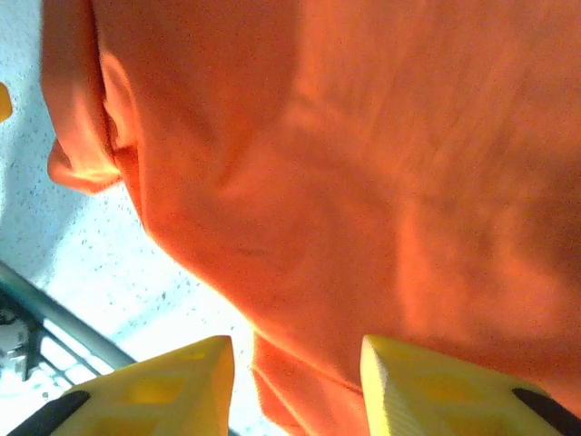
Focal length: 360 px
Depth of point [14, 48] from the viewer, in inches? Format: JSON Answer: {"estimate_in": 13}
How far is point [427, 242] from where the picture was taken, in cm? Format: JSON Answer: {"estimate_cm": 16}
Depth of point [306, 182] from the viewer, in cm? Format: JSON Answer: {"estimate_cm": 18}
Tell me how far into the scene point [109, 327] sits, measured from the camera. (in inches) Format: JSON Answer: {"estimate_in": 11}
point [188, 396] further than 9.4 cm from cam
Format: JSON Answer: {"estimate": false}
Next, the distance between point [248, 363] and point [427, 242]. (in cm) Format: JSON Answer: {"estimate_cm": 13}
